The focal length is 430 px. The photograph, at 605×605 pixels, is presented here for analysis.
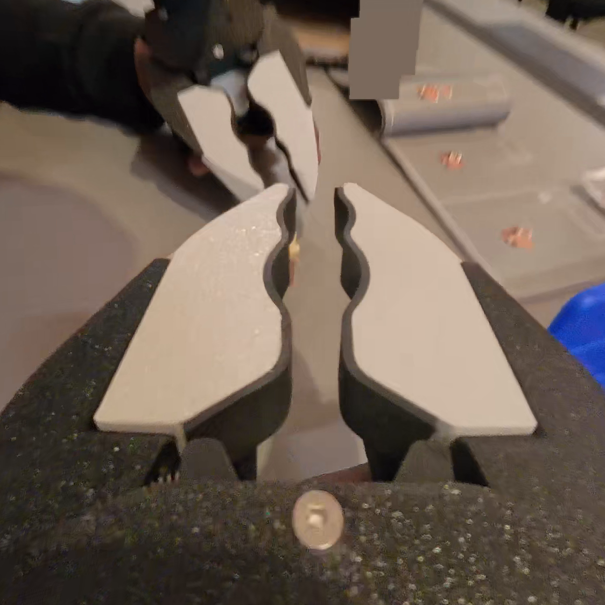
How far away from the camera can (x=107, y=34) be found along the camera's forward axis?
0.301m

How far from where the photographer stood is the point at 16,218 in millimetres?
278

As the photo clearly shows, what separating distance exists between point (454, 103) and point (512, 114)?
0.351ft

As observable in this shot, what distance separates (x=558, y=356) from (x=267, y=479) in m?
0.147

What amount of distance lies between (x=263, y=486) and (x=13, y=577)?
0.087ft

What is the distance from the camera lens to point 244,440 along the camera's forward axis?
0.079 metres

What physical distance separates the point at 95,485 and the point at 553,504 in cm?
5.9

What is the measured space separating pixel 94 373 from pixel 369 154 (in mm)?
325

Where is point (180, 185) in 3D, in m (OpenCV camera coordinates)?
(-0.089, -0.088, 0.309)

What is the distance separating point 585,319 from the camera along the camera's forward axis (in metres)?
0.135

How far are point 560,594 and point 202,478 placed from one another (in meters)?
0.042

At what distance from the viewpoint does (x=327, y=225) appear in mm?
294

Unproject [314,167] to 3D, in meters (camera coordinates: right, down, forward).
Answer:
(0.008, -0.082, 0.246)

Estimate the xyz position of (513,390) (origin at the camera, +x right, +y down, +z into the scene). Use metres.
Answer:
(0.034, 0.013, 0.072)

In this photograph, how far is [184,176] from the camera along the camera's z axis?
1.042 feet

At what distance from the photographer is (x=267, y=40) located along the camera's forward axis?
242 mm

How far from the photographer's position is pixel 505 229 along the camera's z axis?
0.986 feet

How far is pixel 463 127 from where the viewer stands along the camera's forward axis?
37.6 cm
